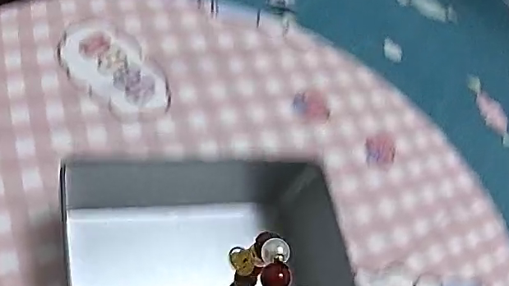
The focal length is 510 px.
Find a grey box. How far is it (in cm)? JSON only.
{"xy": [153, 232], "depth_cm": 29.4}
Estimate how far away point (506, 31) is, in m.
1.208
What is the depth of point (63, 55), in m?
0.333
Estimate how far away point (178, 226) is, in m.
0.302
